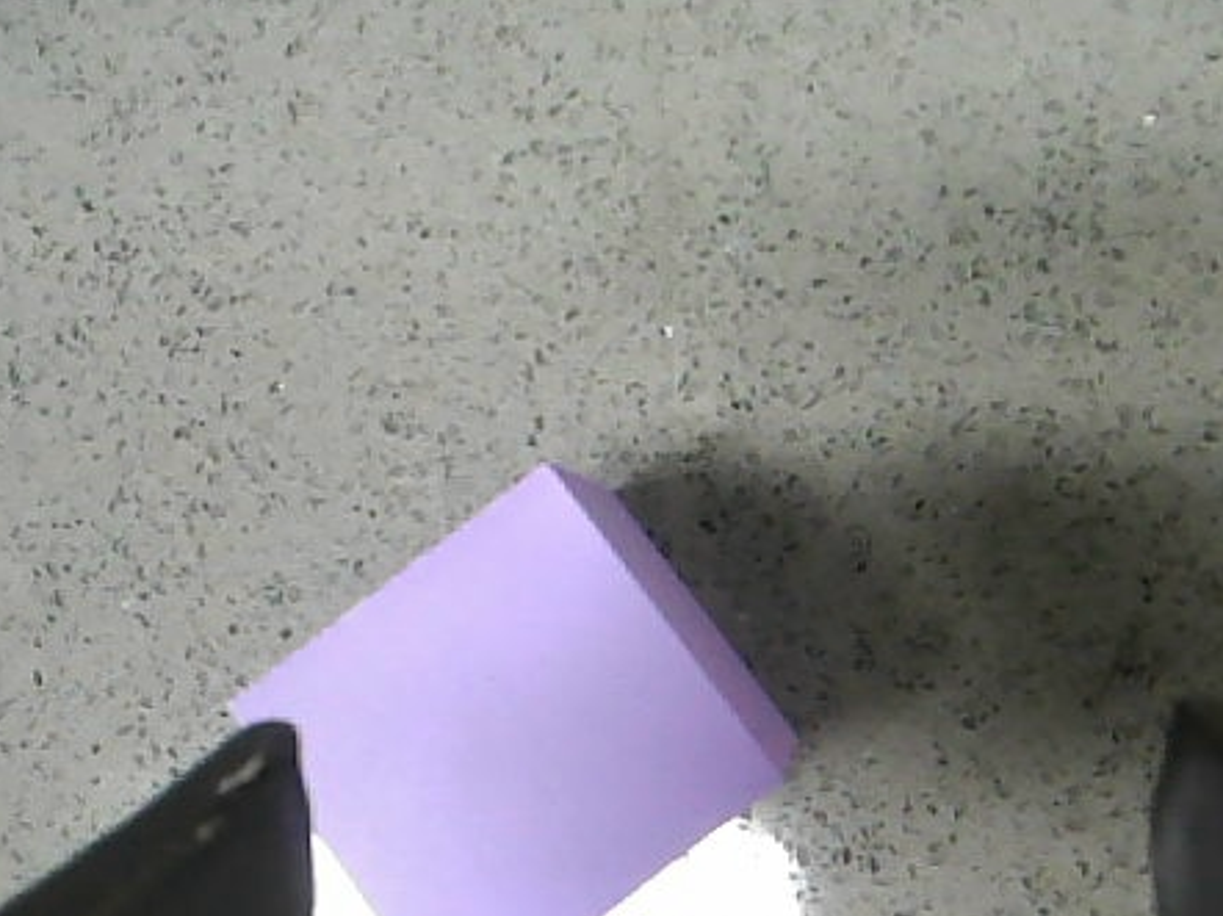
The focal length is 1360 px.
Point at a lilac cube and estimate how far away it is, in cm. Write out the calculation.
Position in the image: (527, 720)
Edge pixels: (395, 579), (631, 890)
Size in pixels = √((631 − 395)² + (890 − 579)²) = 390 px
Real size ≈ 5.7 cm
Distance = focal length × real size / size in pixels = 1360 × 5.7 / 390 = 19.9 cm
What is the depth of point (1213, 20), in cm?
26.5
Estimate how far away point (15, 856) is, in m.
0.266
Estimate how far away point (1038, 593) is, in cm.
25.6
